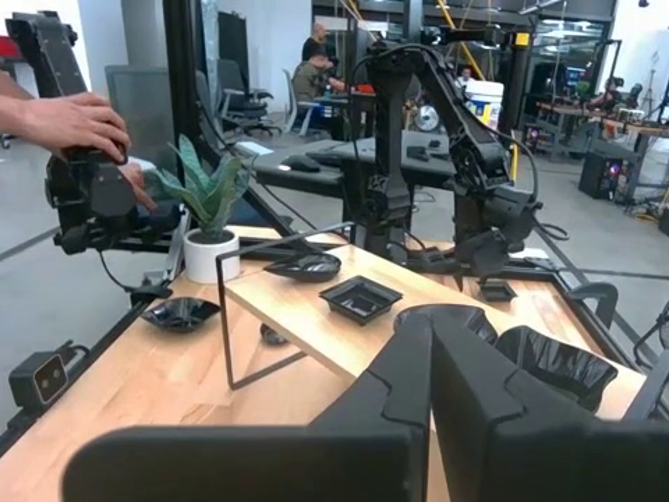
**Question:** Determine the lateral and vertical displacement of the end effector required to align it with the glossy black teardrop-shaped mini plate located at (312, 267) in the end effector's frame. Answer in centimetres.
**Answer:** left 9.6 centimetres and down 13.8 centimetres

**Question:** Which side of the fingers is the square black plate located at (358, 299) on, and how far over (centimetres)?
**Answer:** left 4.1 centimetres

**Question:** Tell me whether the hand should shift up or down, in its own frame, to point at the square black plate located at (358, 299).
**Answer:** down

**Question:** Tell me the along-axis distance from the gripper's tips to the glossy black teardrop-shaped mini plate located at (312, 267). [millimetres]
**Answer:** 378 millimetres

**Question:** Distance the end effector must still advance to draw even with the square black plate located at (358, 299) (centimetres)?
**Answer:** 31.5 centimetres

